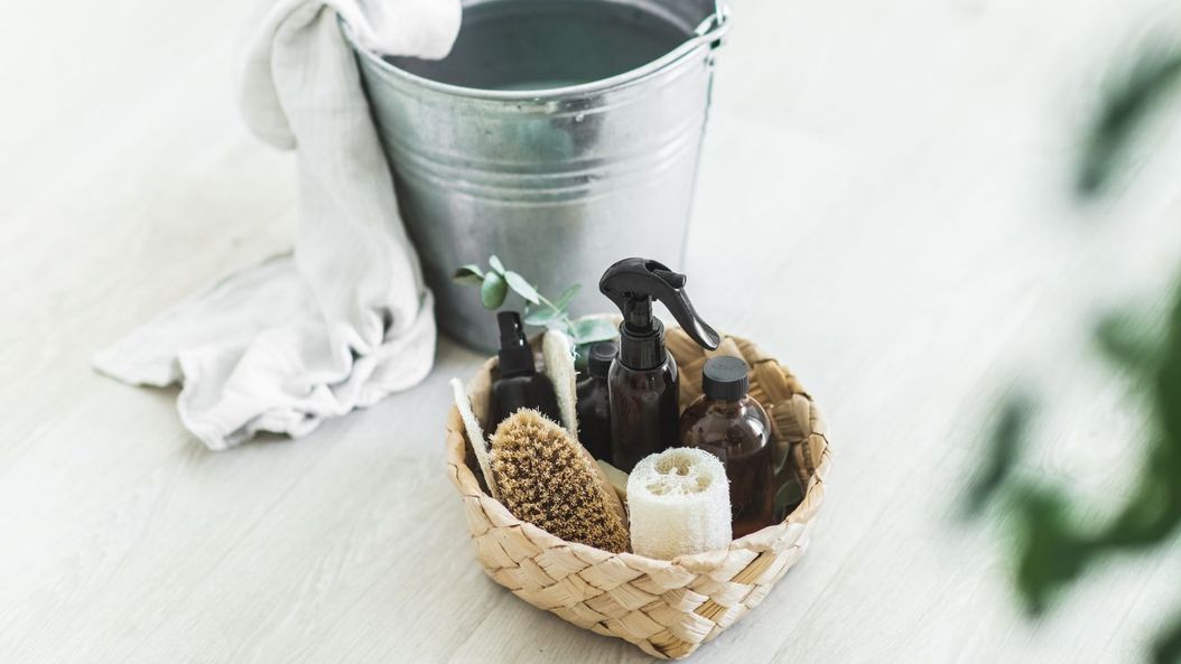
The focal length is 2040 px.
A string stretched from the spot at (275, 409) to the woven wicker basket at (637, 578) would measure 0.40 metres.
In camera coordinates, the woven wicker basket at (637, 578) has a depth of 1.36 metres.
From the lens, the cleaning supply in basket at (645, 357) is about 1.42 metres away.
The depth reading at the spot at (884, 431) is 1.64 metres.
